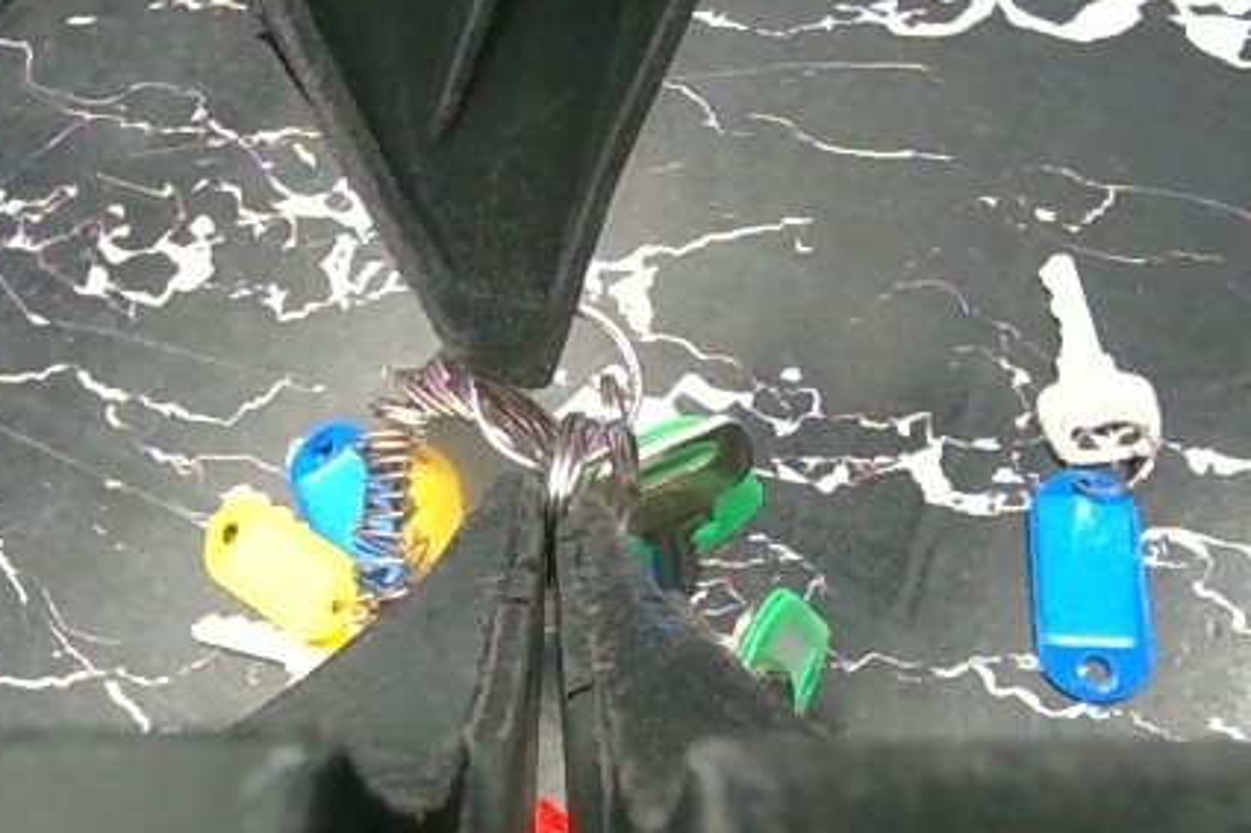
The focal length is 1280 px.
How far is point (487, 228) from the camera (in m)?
0.158
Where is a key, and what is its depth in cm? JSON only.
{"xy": [1099, 413], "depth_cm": 27.8}
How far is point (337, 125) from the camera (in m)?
0.147
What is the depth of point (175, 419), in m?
0.334
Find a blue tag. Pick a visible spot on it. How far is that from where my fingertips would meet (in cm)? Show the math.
Where the fingertips would meet: pixel (548, 506), depth ≈ 14.9 cm
Blue tag: pixel (1081, 525), depth ≈ 26.4 cm
Ahead = object depth - fingertip depth = 26.4 - 14.9 = 11.5 cm
Right of the fingertips ≈ 10.9 cm
Down from the fingertips ≈ 1.8 cm
Straight-line distance = √(ahead² + right² + down²) = √(11.5² + 10.9² + 1.8²) = 15.9 cm
